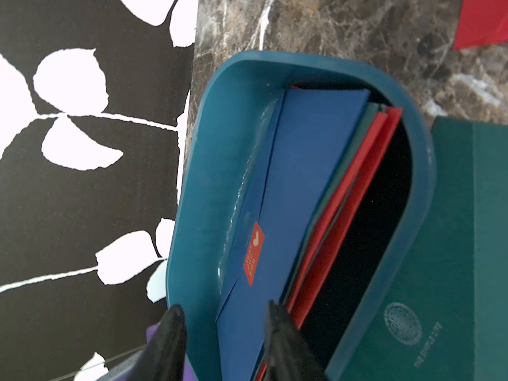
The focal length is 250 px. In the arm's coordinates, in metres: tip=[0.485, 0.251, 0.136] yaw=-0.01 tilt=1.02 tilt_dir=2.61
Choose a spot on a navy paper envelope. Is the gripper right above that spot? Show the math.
Navy paper envelope: pixel (320, 115)
Where the gripper would land: (305, 280)
Offset right in the picture ~ -0.003 m
Offset up in the picture ~ 0.079 m
Picture right, in the arm's axes = (cos(yaw), sin(yaw)) = (cos(-0.01), sin(-0.01)) = (1.000, -0.010)
Picture up, in the arm's axes = (-sin(yaw), cos(yaw)) = (0.010, 1.000)
Move = offset right * picture right + offset up * picture up = -0.003 * (1.000, -0.010) + 0.079 * (0.010, 1.000) = (-0.002, 0.079) m
New position = tip + move = (0.485, 0.251) + (-0.002, 0.079) = (0.483, 0.330) m
Distance to move = sqrt((-0.002)**2 + 0.079**2) = 0.079 m
Lined up (within 0.02 m)? 0.079 >= 0.02, so no
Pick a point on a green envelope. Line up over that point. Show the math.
Green envelope: pixel (476, 319)
Where the gripper would land: (305, 280)
Offset right in the picture ~ 0.050 m
Offset up in the picture ~ -0.017 m
Picture right, in the arm's axes = (cos(yaw), sin(yaw)) = (cos(-0.01), sin(-0.01)) = (1.000, -0.010)
Picture up, in the arm's axes = (-sin(yaw), cos(yaw)) = (0.010, 1.000)
Move = offset right * picture right + offset up * picture up = 0.050 * (1.000, -0.010) + (-0.017) * (0.010, 1.000) = (0.050, -0.018) m
New position = tip + move = (0.485, 0.251) + (0.050, -0.018) = (0.535, 0.233) m
Distance to move = sqrt(0.050**2 + (-0.018)**2) = 0.053 m
Already lined up (within 0.02 m)? 0.053 >= 0.02, so no
